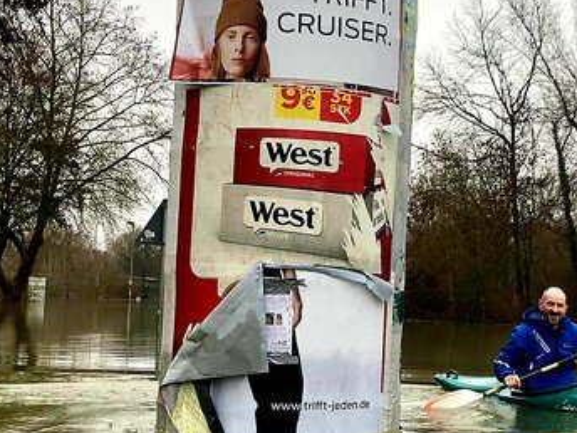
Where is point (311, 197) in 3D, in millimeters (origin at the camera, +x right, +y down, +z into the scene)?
(146, -123, 7274)

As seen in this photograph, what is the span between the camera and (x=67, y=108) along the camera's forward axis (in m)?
44.9

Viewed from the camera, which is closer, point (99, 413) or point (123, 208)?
point (99, 413)

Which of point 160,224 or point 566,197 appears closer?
point 160,224

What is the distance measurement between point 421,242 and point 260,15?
115ft

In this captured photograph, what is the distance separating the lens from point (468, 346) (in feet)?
78.2

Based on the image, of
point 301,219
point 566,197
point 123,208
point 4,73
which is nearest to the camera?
point 301,219

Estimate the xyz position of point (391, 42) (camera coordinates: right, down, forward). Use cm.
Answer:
(69, -117, 765)

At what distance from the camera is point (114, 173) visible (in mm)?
45331

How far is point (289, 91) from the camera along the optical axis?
7.34m

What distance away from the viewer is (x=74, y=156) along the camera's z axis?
4454 cm

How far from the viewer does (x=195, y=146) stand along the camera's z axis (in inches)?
296

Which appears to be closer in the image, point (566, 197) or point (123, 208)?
point (566, 197)

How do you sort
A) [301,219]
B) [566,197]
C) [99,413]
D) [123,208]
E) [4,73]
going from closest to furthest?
[301,219]
[99,413]
[4,73]
[566,197]
[123,208]

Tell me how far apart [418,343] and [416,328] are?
10593mm

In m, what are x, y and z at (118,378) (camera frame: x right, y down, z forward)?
(-1.86, 1.77, 12.51)

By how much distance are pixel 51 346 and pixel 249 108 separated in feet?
39.6

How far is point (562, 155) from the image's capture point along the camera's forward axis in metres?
36.0

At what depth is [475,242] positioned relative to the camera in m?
39.8

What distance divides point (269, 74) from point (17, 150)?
3861 cm

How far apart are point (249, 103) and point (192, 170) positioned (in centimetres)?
58

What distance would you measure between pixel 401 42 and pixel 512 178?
104ft

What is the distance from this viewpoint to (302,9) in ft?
24.3
